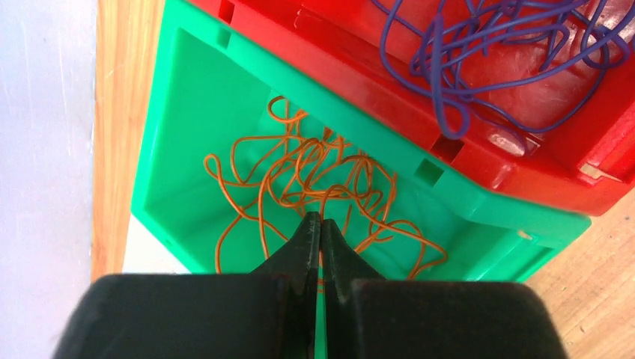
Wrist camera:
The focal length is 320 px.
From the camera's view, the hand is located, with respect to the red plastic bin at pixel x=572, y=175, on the left.
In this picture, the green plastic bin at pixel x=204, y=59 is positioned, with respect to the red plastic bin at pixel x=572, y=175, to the left.
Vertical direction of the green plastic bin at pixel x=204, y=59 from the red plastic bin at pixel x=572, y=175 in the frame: up
